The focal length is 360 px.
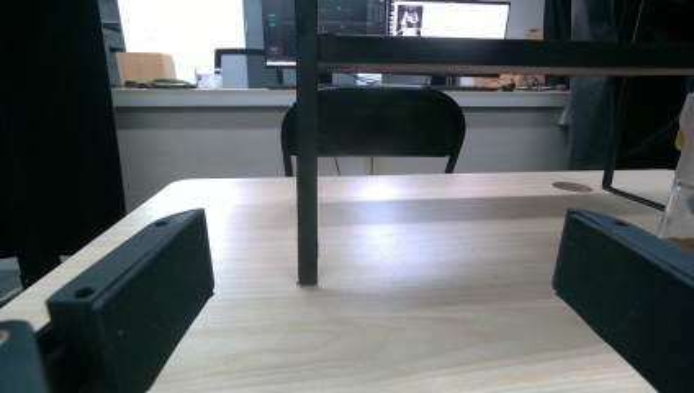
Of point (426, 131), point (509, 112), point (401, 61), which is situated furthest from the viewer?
point (509, 112)

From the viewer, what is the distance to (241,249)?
0.346 m

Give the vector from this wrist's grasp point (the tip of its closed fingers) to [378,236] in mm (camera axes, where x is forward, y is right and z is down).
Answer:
(258, 24, 33)

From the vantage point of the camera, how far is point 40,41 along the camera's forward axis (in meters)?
1.001

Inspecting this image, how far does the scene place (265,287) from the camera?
0.281 metres

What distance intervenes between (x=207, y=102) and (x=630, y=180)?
1.383 meters

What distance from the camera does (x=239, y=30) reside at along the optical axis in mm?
3237

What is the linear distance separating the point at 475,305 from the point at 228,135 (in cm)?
140.7

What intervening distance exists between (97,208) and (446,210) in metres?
1.126

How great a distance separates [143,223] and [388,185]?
0.338 meters

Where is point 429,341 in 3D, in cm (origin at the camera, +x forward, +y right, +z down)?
(22.1, 5.2, 8.9)

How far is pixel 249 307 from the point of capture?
0.256 meters

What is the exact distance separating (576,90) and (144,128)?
5.688 feet

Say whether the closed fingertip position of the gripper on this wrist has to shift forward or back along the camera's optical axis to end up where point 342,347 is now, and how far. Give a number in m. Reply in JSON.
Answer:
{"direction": "forward", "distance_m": 0.102}

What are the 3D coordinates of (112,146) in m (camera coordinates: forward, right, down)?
(1.101, -0.731, -0.159)

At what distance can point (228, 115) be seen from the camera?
146.5 centimetres

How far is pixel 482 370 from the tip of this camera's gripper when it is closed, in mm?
139

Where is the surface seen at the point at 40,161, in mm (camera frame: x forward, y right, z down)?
(1031, -895, -106)

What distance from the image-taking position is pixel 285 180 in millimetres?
589

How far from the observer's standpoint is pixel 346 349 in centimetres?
21.4

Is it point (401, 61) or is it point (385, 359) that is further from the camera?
point (401, 61)

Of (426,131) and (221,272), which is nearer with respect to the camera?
(221,272)

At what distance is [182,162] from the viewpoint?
4.916 ft

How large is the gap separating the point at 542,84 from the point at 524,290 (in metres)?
1.928

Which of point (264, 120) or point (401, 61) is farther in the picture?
point (264, 120)

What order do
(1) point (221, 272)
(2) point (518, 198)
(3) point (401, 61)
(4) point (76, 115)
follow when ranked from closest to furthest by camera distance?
(3) point (401, 61) < (1) point (221, 272) < (2) point (518, 198) < (4) point (76, 115)

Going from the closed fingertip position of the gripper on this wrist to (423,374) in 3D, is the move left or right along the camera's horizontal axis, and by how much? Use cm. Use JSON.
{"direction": "right", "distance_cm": 3.2}
